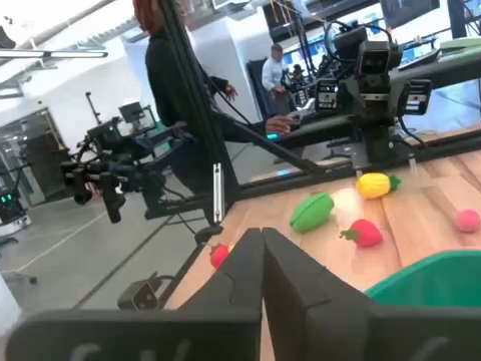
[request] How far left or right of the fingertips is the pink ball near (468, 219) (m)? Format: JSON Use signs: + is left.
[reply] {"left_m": -0.29}
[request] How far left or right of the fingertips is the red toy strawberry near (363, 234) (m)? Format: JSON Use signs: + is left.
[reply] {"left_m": -0.17}
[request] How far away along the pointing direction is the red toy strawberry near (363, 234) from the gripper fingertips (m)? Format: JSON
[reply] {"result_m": 0.30}
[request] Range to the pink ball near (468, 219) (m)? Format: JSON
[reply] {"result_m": 0.41}
